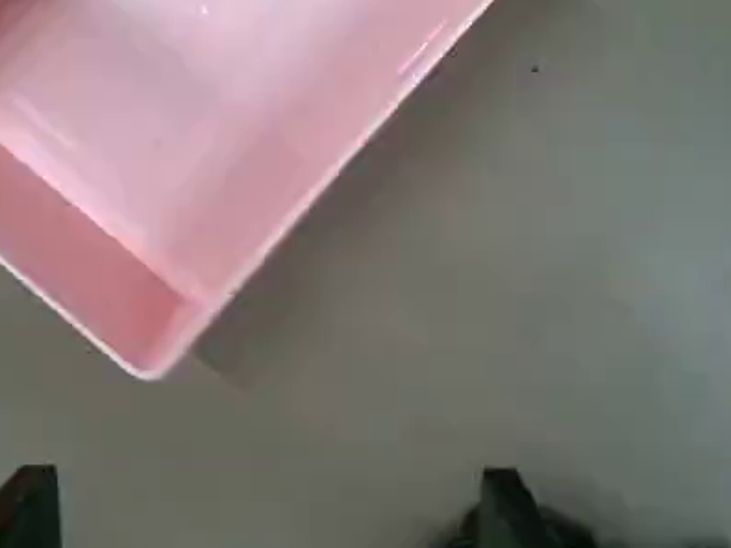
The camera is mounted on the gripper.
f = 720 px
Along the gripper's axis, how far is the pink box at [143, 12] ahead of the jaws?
30.5 cm
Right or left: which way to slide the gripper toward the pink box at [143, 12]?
left
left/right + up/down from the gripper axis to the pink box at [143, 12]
left 10.1 cm, then up 15.7 cm
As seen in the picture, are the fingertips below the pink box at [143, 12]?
yes
